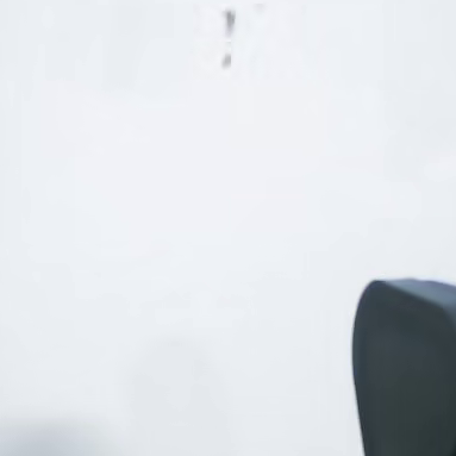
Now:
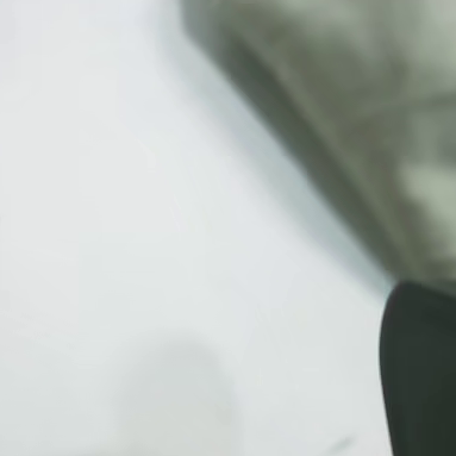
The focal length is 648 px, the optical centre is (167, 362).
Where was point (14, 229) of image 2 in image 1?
[273, 12]
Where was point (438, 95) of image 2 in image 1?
out of view
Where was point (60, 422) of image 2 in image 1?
[282, 177]
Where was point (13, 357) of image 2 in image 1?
[250, 118]
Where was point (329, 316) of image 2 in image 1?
out of view
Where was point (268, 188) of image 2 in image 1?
out of view
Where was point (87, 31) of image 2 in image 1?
out of view
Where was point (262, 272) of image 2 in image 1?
out of view
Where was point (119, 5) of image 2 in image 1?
out of view
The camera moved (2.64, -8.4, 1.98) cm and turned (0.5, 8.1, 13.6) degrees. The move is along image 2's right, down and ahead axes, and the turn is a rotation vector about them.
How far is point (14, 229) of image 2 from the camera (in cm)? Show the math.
In image 1: (273, 12)
Lens distortion: small
Corrected for the turn = (273, 12) rotated by (-0.5, -8.1, -13.6) degrees = (98, 16)
Disparity in y = 16 − 229 = -213 px
Pixels from centre = 16 − 362 = -346 px
Depth = (focal length × move down − pixels from centre × move ahead) ÷ disparity = (648 × (-8.4) − (-346) × 1.98) ÷ (-213) = (-5443.2 − (-685.08)) ÷ (-213) = -4758.12 ÷ (-213) = 22.3 cm
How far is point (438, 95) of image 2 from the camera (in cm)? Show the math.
In image 1: out of view, so can't triangulate
Estimated depth ≈ 18.2 cm
